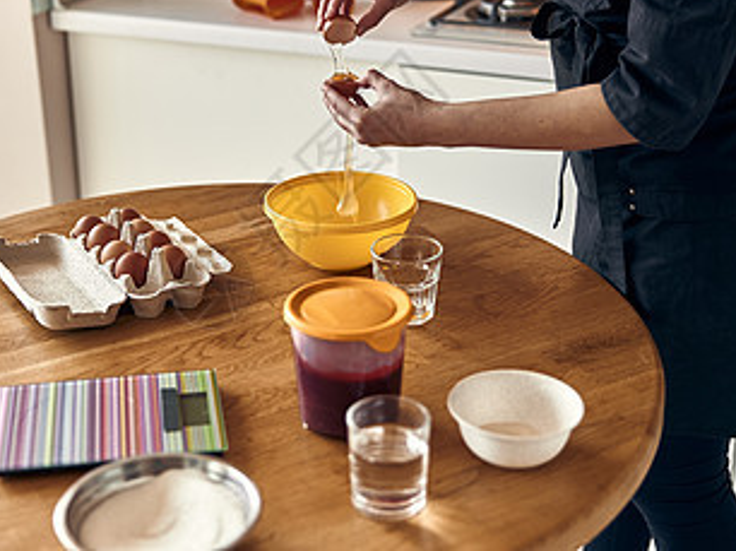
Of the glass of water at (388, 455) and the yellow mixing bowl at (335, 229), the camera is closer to the glass of water.
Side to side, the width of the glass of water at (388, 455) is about 7 cm.
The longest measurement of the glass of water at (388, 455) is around 10 cm.
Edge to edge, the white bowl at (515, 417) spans 12 cm.
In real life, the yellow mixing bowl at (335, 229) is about 15 cm long.
